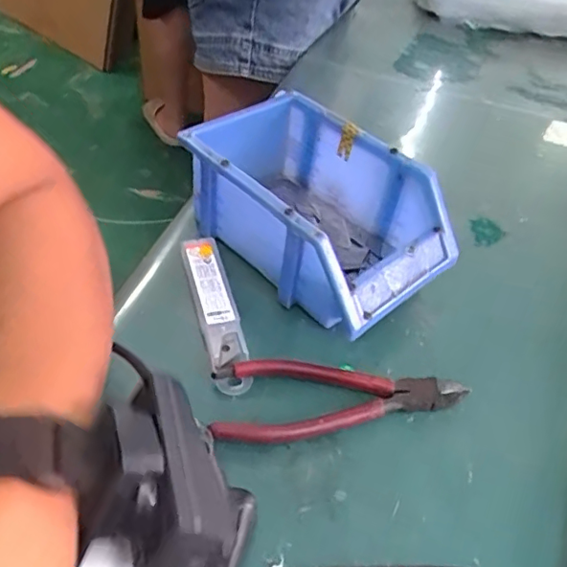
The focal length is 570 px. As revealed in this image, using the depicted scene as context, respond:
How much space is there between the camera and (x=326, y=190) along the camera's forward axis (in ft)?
1.577

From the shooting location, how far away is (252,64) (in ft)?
2.225

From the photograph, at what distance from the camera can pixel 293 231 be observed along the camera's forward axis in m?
0.351

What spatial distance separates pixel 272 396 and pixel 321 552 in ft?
0.313

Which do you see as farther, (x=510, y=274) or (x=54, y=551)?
(x=510, y=274)

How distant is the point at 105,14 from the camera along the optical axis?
2.010m

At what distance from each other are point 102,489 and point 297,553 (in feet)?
0.433

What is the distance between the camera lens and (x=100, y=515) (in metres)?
0.193

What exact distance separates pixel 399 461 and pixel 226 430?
10.0 centimetres

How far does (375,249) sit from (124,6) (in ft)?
6.046

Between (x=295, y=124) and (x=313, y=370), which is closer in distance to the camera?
(x=313, y=370)

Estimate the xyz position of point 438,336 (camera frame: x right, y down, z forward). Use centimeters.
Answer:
(10.6, 3.6, 39.2)

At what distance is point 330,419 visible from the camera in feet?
1.076

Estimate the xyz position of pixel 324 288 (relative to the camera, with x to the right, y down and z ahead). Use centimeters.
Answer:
(2.6, 0.3, 36.4)

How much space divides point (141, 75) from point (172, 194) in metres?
0.543

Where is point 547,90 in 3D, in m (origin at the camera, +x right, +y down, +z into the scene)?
(0.307, -0.224, 0.665)

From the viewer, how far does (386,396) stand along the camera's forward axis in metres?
0.348

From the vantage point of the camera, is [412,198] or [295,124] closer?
[412,198]

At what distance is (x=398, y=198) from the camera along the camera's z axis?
16.75 inches

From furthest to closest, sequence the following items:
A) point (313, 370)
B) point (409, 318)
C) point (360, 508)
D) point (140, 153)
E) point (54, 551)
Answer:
point (140, 153)
point (409, 318)
point (313, 370)
point (360, 508)
point (54, 551)

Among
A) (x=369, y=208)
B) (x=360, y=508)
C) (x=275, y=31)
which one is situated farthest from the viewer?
(x=275, y=31)

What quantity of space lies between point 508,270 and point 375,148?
136 mm

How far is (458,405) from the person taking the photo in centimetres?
35.0
